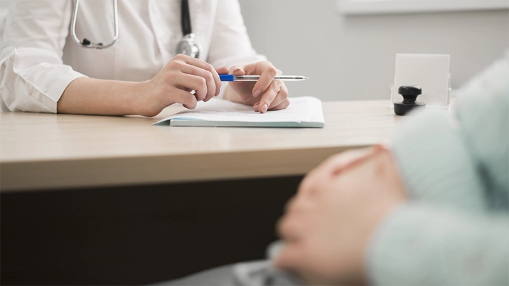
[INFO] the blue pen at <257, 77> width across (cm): 0.8
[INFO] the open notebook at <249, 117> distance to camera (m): 1.058
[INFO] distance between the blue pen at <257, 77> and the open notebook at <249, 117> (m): 0.139
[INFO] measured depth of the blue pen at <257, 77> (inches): 46.4
